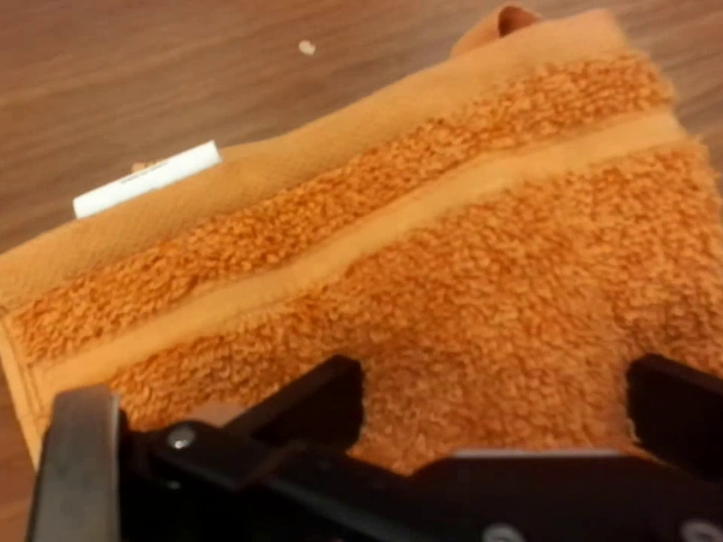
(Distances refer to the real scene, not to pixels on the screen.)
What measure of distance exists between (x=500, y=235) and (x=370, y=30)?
0.083 m

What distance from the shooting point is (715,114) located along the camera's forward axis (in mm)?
160

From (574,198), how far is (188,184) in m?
0.099

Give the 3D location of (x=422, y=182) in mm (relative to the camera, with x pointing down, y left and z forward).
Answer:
(-23, -16, 142)

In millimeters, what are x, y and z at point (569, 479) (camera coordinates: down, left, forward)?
(34, -34, 90)

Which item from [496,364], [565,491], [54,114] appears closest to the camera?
[565,491]

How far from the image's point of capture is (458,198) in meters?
0.140

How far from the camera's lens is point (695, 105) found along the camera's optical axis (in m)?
0.162

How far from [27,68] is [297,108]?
8.6cm

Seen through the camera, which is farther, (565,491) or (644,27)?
(644,27)

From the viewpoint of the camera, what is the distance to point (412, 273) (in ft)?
0.447

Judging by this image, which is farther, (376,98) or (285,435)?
(376,98)

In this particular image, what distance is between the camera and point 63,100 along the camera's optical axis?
17.1cm

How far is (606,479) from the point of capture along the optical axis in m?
0.086

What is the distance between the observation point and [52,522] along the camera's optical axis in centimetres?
7.4

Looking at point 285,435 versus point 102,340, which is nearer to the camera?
point 285,435

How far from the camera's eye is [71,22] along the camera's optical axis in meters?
0.179

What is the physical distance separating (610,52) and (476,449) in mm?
115

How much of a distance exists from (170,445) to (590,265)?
4.02 inches

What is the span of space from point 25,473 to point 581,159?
16.2 centimetres

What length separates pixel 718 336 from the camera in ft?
0.436

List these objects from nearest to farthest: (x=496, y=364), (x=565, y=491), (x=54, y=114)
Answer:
(x=565, y=491)
(x=496, y=364)
(x=54, y=114)

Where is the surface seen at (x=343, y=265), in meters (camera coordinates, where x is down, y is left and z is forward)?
(-0.001, 0.005, 0.139)
